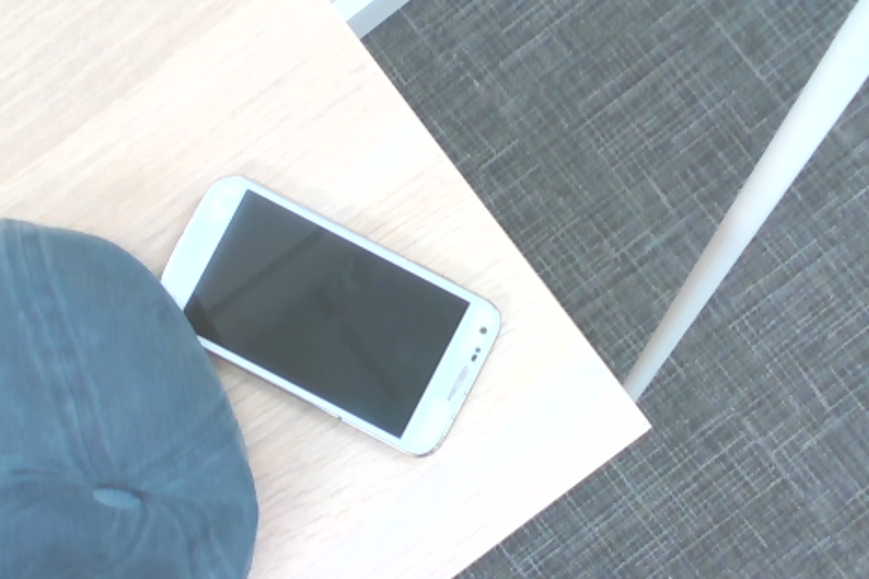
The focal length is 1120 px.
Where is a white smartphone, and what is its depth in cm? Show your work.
Pixel: (335, 314)
Edges: (181, 239), (471, 389)
Size in the image = sqrt((471 - 181)^2 + (389 - 239)^2) = 326 px
Actual size ≈ 12.7 cm
Depth = focal length * actual size / size in the image = 1120 * 12.7 / 326 = 43.6 cm
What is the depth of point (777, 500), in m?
1.236
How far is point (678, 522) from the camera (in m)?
1.237
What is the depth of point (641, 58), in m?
1.283
